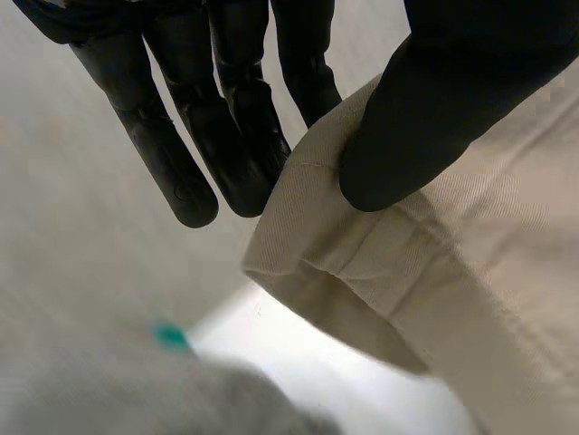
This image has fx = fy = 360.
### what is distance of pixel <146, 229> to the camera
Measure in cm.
60.4 cm.

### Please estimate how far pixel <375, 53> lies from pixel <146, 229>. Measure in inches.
23.2 in.

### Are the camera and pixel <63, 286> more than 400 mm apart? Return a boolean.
True

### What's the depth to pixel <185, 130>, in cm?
61.3 cm.

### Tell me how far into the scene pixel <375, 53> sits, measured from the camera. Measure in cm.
75.5 cm.

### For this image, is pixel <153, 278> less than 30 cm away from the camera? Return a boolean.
False

